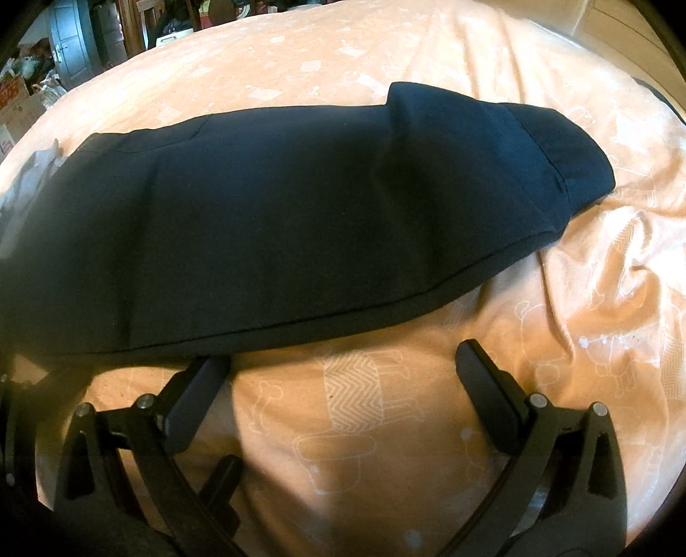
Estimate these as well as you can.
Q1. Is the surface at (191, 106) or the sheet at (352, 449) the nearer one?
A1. Should be the sheet at (352, 449).

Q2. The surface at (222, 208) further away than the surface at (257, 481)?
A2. Yes.

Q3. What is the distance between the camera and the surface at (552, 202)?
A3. The surface at (552, 202) sits about 11.4 cm away.

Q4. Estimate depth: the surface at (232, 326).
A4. It's 9.4 cm away.

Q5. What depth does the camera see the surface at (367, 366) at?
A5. Maybe 10.2 cm.

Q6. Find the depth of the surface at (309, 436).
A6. It's 8.9 cm away.

